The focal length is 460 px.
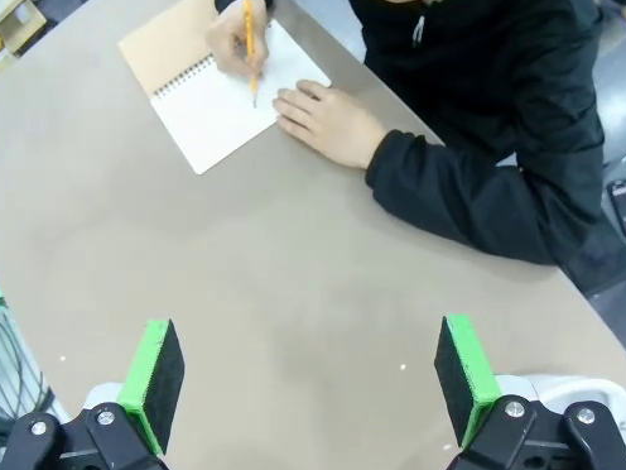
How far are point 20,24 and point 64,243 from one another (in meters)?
1.656

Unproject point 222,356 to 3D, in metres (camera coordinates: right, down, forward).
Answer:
(-0.104, 0.139, 0.508)

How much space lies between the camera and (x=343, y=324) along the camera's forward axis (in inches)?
19.88

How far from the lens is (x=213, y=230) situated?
542 millimetres

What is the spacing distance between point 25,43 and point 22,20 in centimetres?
12.0

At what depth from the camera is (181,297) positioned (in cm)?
52.7

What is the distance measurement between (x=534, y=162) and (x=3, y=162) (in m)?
0.743

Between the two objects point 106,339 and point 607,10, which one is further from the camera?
point 607,10

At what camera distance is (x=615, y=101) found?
4.855 feet

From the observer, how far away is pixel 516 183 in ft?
1.508

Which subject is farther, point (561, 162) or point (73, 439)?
point (561, 162)

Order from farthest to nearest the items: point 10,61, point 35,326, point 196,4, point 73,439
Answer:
point 10,61
point 196,4
point 35,326
point 73,439

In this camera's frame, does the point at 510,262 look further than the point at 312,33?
No

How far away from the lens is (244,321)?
0.515 m

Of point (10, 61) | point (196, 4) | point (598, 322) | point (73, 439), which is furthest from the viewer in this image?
point (10, 61)

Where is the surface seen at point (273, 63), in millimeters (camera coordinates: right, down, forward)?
(-56, -230, 589)

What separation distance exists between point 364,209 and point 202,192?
199mm

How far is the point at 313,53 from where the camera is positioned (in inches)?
23.21

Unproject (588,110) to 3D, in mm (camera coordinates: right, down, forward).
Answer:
(298, -135, 423)

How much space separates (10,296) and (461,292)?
0.600 metres

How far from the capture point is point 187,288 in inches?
20.83

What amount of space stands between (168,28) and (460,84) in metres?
0.443

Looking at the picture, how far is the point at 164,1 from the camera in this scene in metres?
0.637
